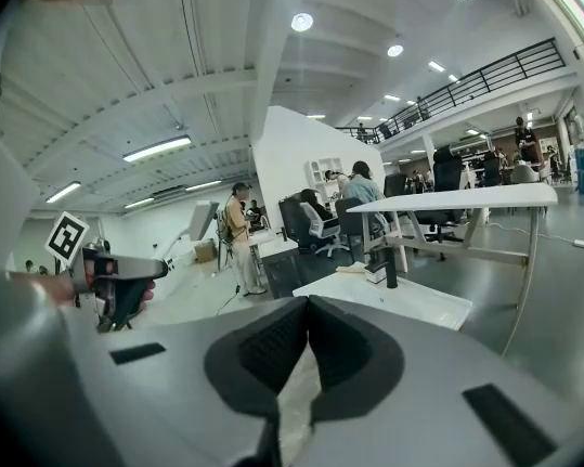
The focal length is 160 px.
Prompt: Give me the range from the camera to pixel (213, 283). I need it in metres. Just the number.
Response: 3.340

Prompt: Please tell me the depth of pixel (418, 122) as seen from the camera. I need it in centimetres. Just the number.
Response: 412.1

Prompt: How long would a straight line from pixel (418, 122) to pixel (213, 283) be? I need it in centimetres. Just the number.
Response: 809.7

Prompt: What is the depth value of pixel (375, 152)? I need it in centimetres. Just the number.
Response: 445.2

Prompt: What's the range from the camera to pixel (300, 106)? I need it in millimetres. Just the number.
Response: 6255

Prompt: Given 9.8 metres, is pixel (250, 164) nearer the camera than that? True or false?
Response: True

